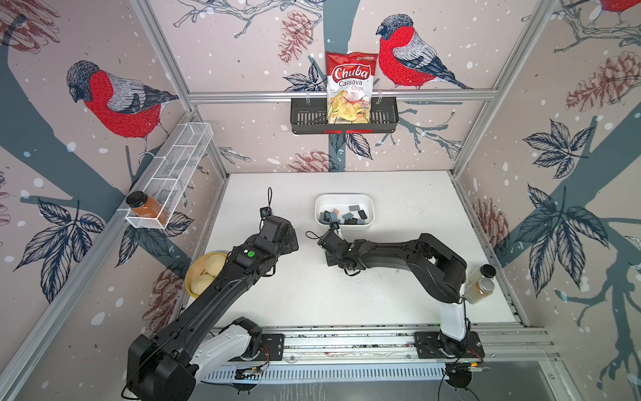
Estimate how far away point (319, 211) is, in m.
1.069
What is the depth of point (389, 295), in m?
0.850
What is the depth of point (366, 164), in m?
1.254
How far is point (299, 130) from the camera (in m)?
0.935
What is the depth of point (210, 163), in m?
1.176
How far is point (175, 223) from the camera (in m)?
0.898
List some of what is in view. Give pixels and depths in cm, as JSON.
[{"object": "Chuba cassava chips bag", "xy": [349, 96], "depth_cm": 86.7}]
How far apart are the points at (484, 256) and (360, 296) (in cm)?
52.1
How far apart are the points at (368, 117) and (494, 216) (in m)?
0.663
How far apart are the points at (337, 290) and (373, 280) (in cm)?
13.6
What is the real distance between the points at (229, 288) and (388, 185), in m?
0.902
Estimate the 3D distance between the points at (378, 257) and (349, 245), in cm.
16.1
